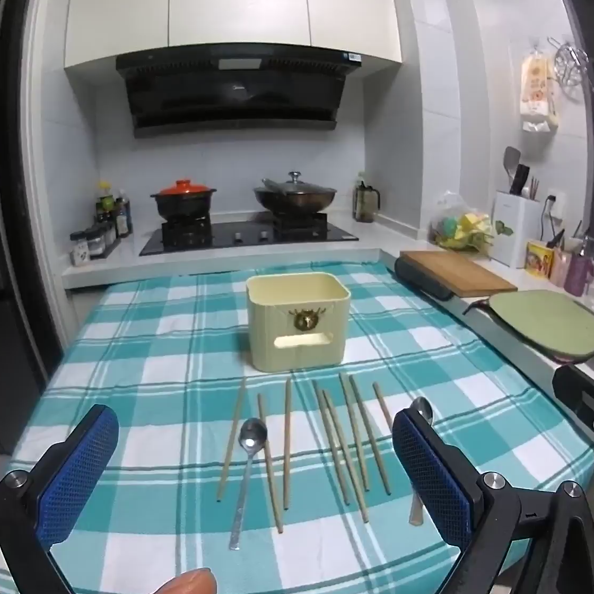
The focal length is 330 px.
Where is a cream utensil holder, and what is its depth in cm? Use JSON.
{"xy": [296, 313], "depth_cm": 49.5}
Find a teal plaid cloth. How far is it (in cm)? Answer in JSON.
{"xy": [160, 351], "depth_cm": 60.7}
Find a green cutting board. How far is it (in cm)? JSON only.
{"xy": [528, 308], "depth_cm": 54.0}
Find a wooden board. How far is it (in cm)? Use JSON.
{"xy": [469, 280], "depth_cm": 68.1}
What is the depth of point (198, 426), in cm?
43.2
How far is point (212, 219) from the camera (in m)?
1.451
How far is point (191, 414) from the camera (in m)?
0.455
